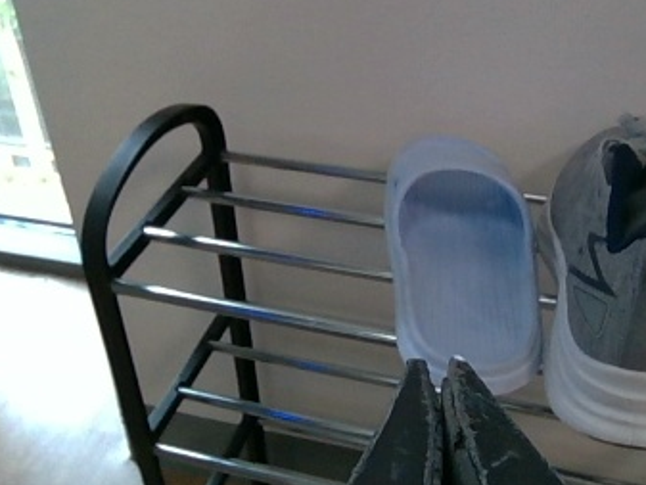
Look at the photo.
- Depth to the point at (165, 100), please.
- 65.7 cm
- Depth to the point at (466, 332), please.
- 41.5 cm
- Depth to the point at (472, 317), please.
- 42.6 cm
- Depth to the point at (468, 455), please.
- 8.0 cm
